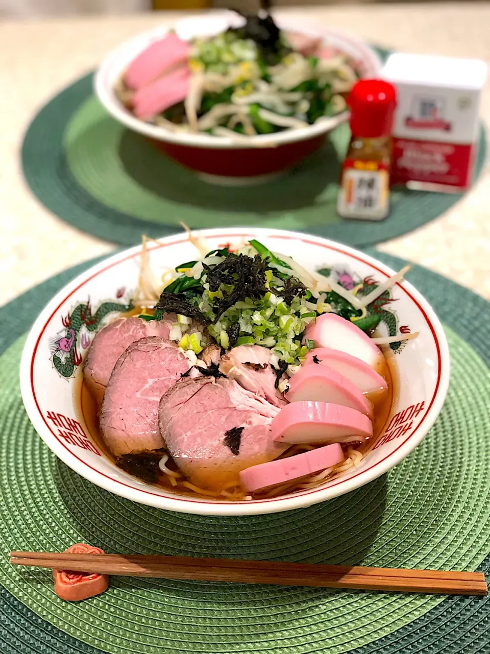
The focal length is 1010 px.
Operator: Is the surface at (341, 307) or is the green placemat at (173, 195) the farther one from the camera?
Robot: the green placemat at (173, 195)
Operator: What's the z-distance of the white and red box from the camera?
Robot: 0.72 m
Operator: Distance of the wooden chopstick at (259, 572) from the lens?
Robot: 0.49 m
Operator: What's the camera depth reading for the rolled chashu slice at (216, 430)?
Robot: 0.51 m
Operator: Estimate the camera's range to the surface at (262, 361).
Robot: 0.53 m
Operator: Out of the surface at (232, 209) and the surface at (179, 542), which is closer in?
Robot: the surface at (179, 542)
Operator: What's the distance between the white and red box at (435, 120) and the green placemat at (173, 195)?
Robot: 0.20 m
